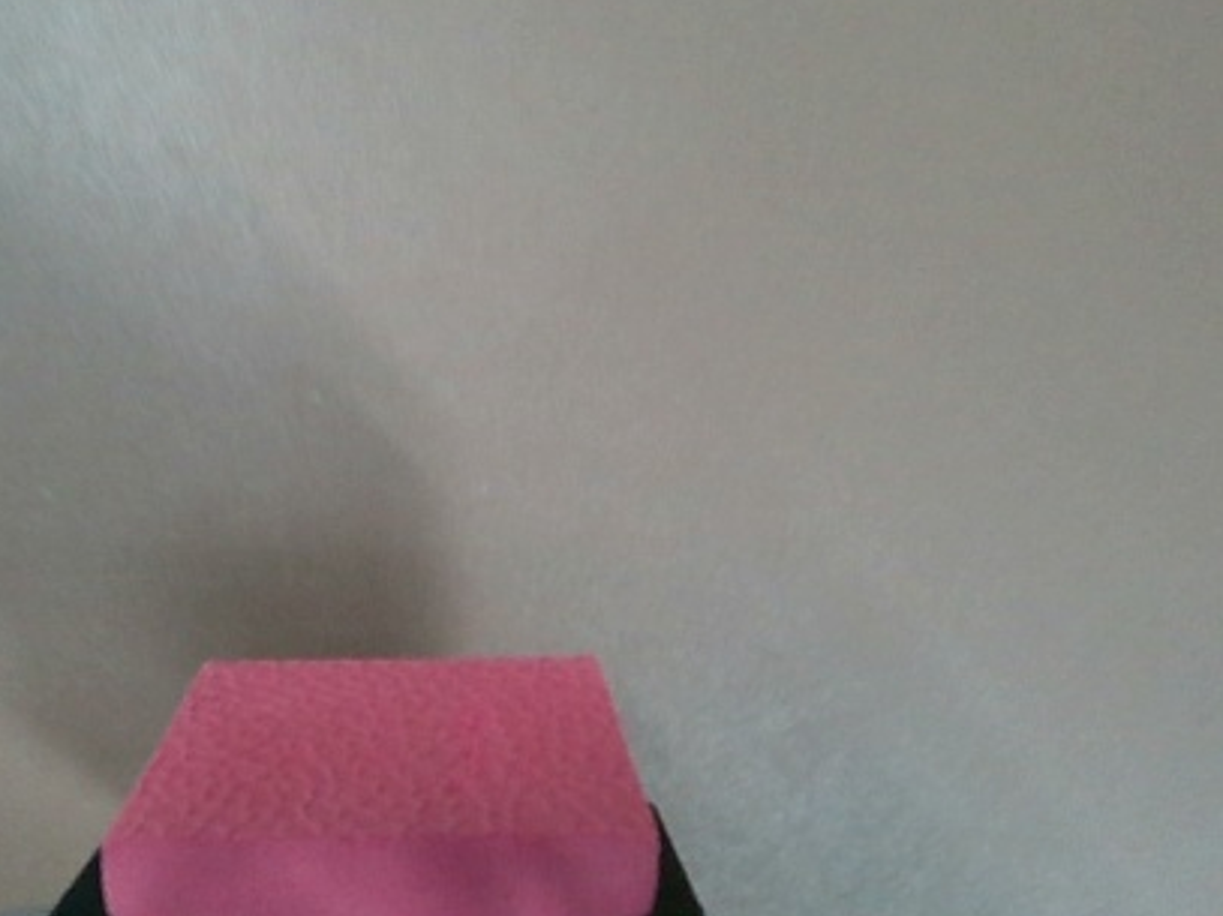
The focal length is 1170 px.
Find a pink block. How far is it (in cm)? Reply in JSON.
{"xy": [383, 866], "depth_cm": 12.4}
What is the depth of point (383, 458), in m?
0.223
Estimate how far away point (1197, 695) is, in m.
0.243
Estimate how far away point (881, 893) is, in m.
0.239
